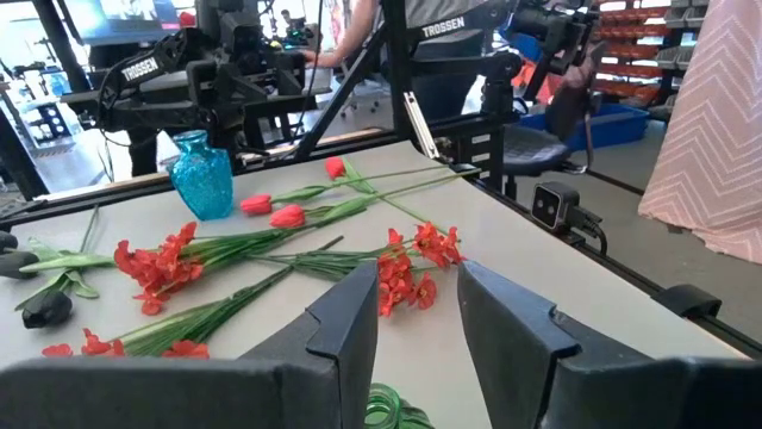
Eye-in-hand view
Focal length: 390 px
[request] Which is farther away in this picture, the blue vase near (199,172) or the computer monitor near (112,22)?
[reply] The computer monitor.
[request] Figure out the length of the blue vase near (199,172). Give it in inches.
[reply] Approx. 5.2 inches.
